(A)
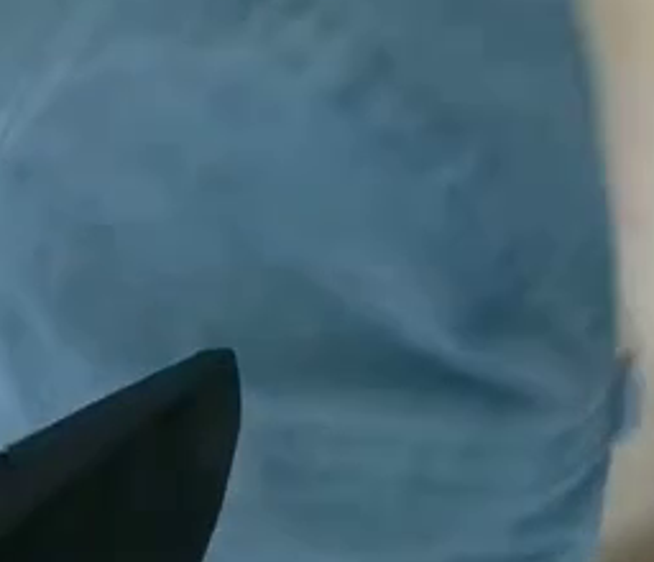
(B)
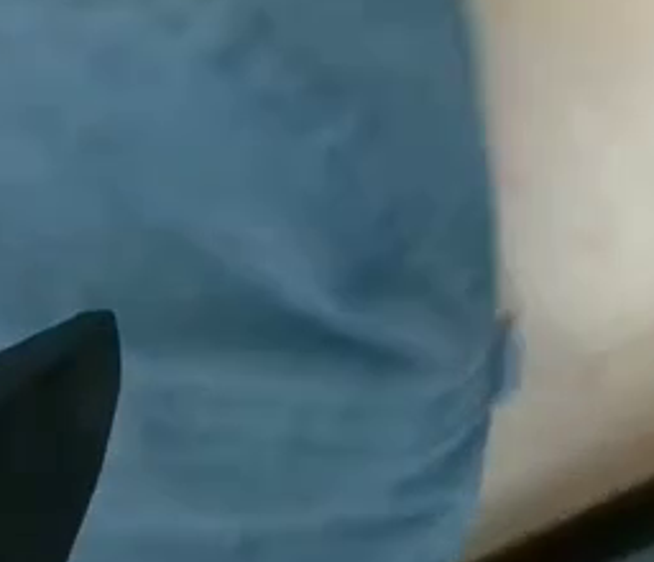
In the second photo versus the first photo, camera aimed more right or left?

right

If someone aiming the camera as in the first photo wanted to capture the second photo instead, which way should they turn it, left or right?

right

